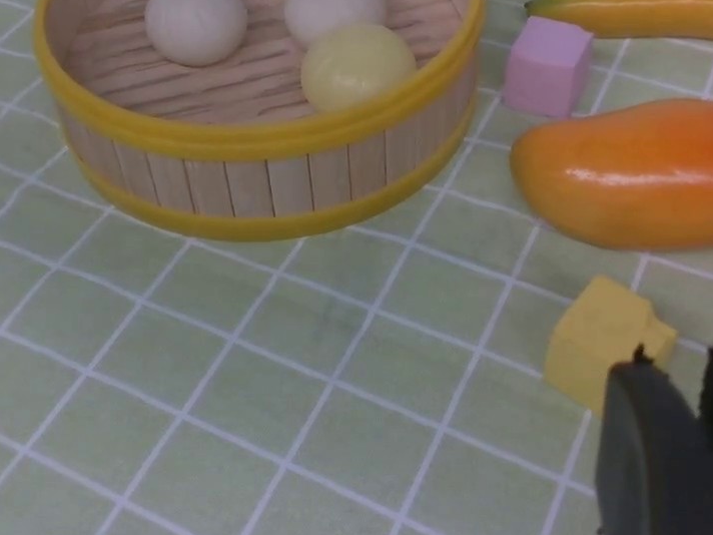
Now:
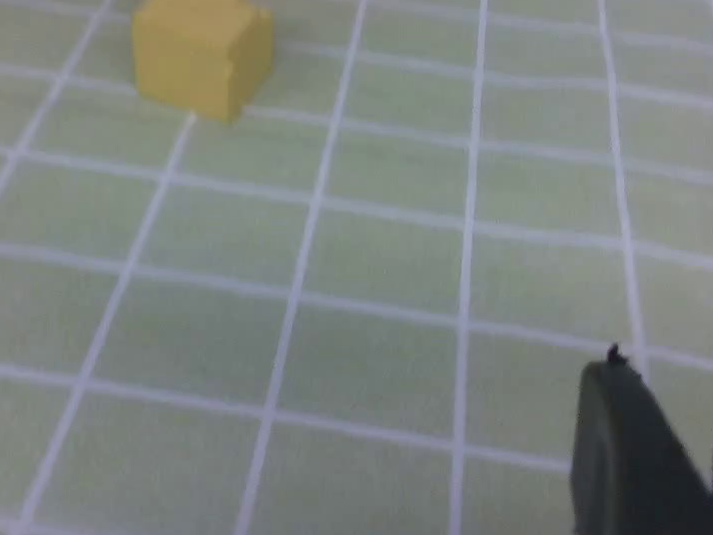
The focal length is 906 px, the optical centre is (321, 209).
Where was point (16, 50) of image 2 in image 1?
[443, 313]
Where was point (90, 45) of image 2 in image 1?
[504, 316]
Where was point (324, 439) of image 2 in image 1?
out of view
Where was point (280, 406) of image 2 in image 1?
out of view
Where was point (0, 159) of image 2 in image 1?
[429, 433]
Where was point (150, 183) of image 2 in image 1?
[551, 485]
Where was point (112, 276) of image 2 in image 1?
out of view
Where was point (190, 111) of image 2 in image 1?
[588, 407]
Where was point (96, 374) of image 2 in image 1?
out of view
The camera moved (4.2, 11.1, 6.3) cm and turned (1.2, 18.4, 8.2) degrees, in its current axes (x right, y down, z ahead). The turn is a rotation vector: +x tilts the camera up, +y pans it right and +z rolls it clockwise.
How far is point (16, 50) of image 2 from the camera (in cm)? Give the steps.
Same point in image 1: (443, 313)
Lens distortion: small
Without the rotation = (443, 313) rotated by (-1.2, -18.4, -8.2) degrees = (166, 335)
Shift in y = 335 − 50 = 285 px
Pixels from centre = 335 − 209 = 126 px
Depth = (focal length × move down − pixels from centre × move ahead) / shift = (906 × 11.1 − 126 × 6.3) / 285 = (10056.6 − 793.8) / 285 = 9262.8 / 285 = 32.5 cm
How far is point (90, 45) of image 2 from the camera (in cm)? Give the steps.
Same point in image 1: (504, 316)
Lens distortion: small
Without the rotation = (504, 316) rotated by (-1.2, -18.4, -8.2) degrees = (226, 328)
Shift in y = 328 − 45 = 283 px
Pixels from centre = 328 − 209 = 119 px
Depth = (focal length × move down − pixels from centre × move ahead) / shift = (906 × 11.1 − 119 × 6.3) / 283 = (10056.6 − 749.7) / 283 = 9306.9 / 283 = 32.9 cm
